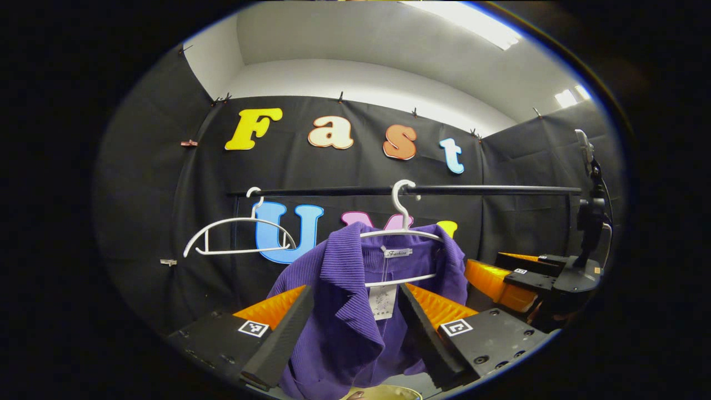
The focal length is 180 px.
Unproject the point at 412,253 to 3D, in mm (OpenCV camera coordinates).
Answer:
(106, 105, 303)

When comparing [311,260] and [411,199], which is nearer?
[311,260]

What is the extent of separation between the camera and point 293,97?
87.4 centimetres

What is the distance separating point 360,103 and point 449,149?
2.144 feet

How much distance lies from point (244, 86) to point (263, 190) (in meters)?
1.759

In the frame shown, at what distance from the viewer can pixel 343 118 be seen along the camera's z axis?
0.892 m

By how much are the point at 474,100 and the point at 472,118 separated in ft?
1.968

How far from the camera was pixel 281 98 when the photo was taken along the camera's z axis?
2.814 ft

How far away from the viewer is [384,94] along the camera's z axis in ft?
4.500

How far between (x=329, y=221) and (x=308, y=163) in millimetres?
324

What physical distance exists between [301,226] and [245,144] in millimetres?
578

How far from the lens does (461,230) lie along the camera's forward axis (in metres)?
0.867

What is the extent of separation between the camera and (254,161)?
2.469 ft

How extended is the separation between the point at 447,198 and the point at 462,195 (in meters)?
0.123

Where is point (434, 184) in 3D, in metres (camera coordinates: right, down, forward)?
(0.431, -0.115, 0.900)

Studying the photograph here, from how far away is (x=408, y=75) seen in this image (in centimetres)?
154.5

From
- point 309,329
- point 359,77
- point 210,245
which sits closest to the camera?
point 309,329

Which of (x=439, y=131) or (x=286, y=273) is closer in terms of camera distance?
(x=286, y=273)

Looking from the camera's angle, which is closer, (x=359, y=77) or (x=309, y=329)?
(x=309, y=329)

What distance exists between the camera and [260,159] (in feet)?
2.491

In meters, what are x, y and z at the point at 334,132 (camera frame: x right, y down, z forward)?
(-0.108, -0.416, 0.857)

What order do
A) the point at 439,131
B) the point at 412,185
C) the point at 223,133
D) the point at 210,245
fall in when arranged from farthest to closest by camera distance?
the point at 439,131
the point at 223,133
the point at 210,245
the point at 412,185

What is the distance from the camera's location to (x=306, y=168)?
31.26 inches
